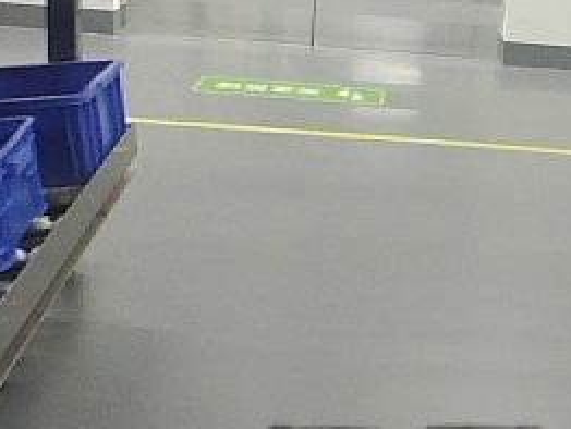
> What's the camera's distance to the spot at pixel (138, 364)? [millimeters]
Approx. 2079 millimeters.
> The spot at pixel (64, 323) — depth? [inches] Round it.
Approx. 88 inches.
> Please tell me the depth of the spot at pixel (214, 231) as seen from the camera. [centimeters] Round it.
Approx. 276 centimeters.
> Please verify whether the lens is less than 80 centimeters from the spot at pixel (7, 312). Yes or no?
No.
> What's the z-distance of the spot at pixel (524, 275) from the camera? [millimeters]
Approx. 2560 millimeters.
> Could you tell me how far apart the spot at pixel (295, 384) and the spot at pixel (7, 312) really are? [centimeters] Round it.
Approx. 70 centimeters.
